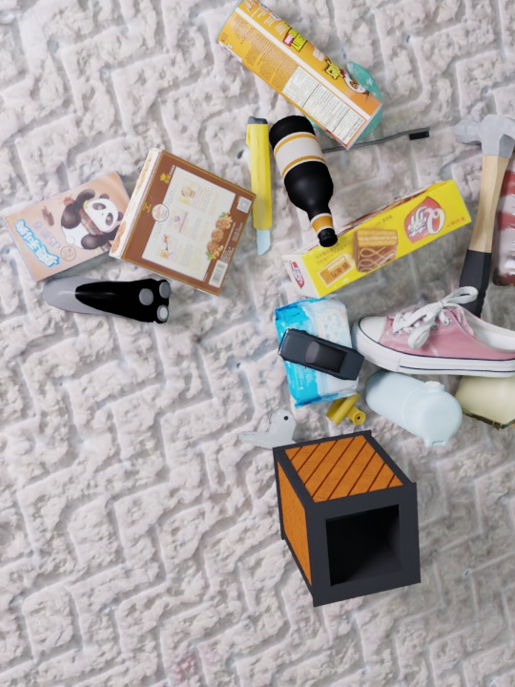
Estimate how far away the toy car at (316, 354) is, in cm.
112.2
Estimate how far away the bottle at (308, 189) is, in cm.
110.0
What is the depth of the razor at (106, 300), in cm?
110.2
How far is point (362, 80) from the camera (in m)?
1.147
